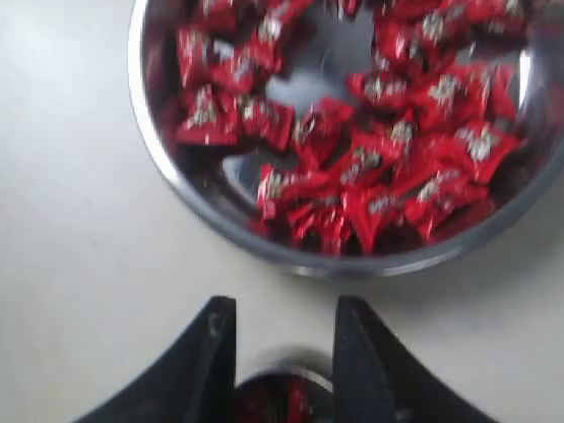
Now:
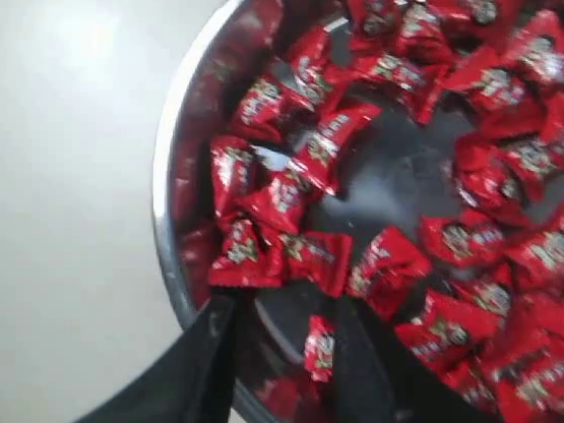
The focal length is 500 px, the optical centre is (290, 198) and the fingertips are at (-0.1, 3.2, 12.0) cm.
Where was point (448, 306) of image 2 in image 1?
[367, 141]
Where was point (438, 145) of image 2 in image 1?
[361, 29]
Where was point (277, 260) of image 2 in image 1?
[233, 119]
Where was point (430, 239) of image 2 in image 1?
[354, 92]
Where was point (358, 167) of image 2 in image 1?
[298, 49]
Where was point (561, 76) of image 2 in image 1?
out of view
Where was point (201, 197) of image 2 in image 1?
[168, 79]
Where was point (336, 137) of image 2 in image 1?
[279, 22]
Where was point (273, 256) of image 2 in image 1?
[230, 117]
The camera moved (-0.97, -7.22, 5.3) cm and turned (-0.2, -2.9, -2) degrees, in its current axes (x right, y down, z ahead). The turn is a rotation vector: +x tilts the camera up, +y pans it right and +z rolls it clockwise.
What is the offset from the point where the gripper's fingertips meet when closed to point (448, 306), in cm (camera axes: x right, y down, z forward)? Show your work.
In image 1: (367, 141)
Lens distortion: small
Without the rotation = (367, 141) rotated by (0.2, 2.9, 2) degrees = (395, 142)
Parallax in y = 142 − 306 = -164 px
Pixels from centre = 142 − 198 = -56 px
Depth = (focal length × move down − pixels from centre × move ahead) / parallax = (500 × (-7.22) − (-56) × 5.3) / (-164) = (-3610 − (-296.8)) / (-164) = -3313.2 / (-164) = 20.2 cm
Right of the camera = (x − centre x) × depth / focal length = (448 − 290) × 20.2 / 500 = 6.4 cm
Down from the camera = (y − centre y) × depth / focal length = (306 − 198) × 20.2 / 500 = 4.4 cm
Offset = (right, down, depth) − fingertips = (6.4, 4.4, 20.2) − (-0.1, 3.2, 12.0) = (6.5, 1.2, 8.2) cm
Would closing now pinch that exact spot? no
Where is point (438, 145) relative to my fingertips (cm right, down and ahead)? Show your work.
In image 1: (361, 29)
Lens distortion: small
Without the rotation = (361, 29) rotated by (0.2, 2.9, 2) degrees = (393, 29)
Parallax in y = 29 − 145 = -116 px
Pixels from centre = 29 − 198 = -169 px
Depth = (focal length × move down − pixels from centre × move ahead) / parallax = (500 × (-7.22) − (-169) × 5.3) / (-116) = (-3610 − (-895.7)) / (-116) = -2714.3 / (-116) = 23.4 cm
Right of the camera = (x − centre x) × depth / focal length = (438 − 290) × 23.4 / 500 = 6.9 cm
Down from the camera = (y − centre y) × depth / focal length = (145 − 198) × 23.4 / 500 = -2.5 cm
Offset = (right, down, depth) − fingertips = (6.9, -2.5, 23.4) − (-0.1, 3.2, 12.0) = (7.0, -5.7, 11.4) cm
Would closing now pinch that exact spot? no
